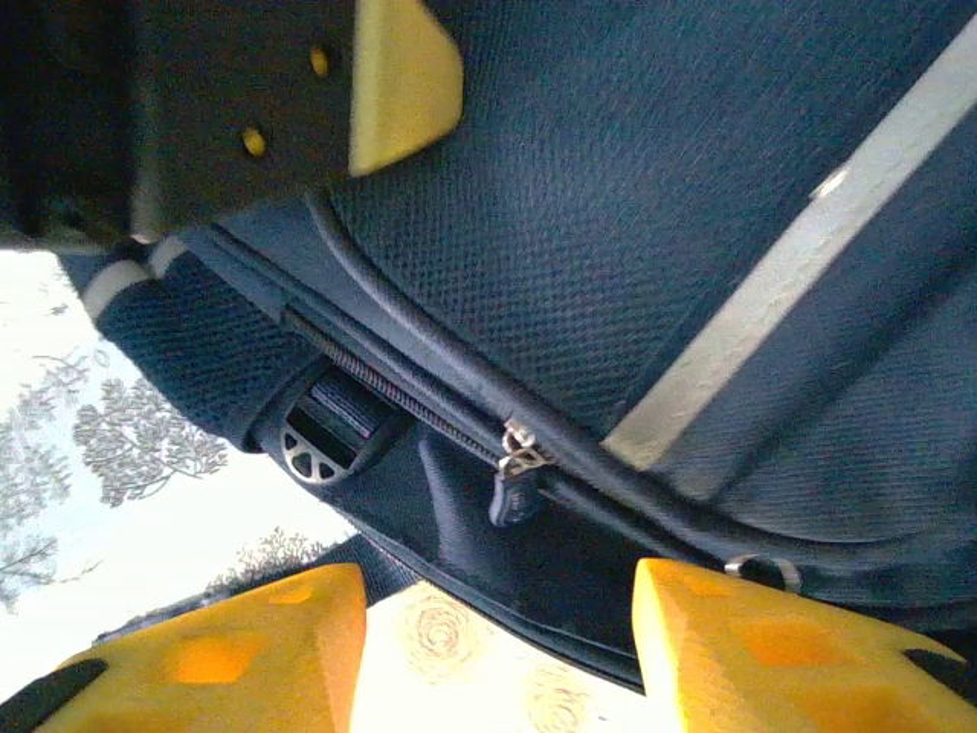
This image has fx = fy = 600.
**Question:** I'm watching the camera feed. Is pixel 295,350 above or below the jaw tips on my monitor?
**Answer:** above

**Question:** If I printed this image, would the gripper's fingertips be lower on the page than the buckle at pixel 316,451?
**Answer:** yes

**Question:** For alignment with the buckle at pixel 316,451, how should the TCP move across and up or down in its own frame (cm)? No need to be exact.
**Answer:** 5 cm left / 3 cm down

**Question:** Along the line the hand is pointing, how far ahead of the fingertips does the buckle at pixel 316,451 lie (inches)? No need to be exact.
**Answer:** 3 in

